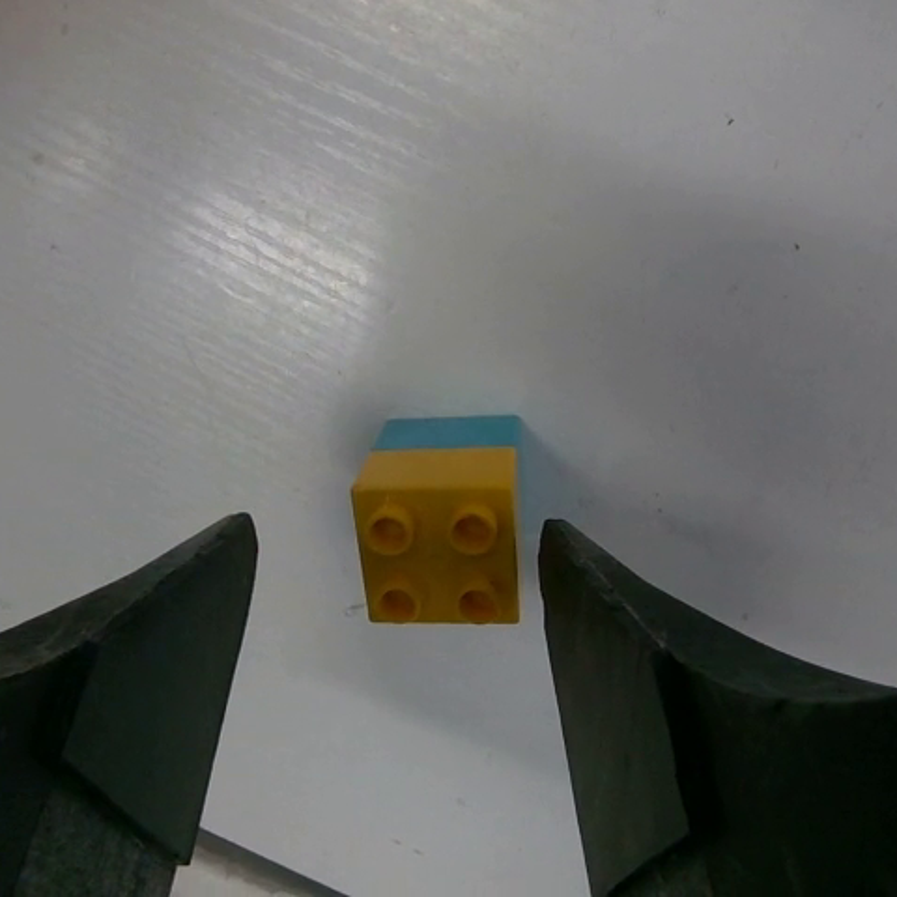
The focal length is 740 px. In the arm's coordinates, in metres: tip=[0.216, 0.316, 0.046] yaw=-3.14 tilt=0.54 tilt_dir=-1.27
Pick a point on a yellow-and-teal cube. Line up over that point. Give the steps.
Yellow-and-teal cube: at (436, 484)
Where the gripper would land: (393, 535)
Offset right in the picture: about 0.010 m
Offset up in the picture: about 0.015 m
Picture right, in the arm's axes = (cos(yaw), sin(yaw)) = (cos(-3.14), sin(-3.14)) = (-1.000, -0.002)
Picture up, in the arm's axes = (-sin(yaw), cos(yaw)) = (0.002, -1.000)
Move = offset right * picture right + offset up * picture up = 0.010 * (-1.000, -0.002) + 0.015 * (0.002, -1.000) = (-0.010, -0.015) m
Target = tip + move = (0.216, 0.316) + (-0.010, -0.015) = (0.206, 0.301) m
Length of the move = sqrt((-0.010)^2 + (-0.015)^2) = 0.018 m
Lined up to begin with (within 0.02 m)? 0.018 < 0.02, so yes
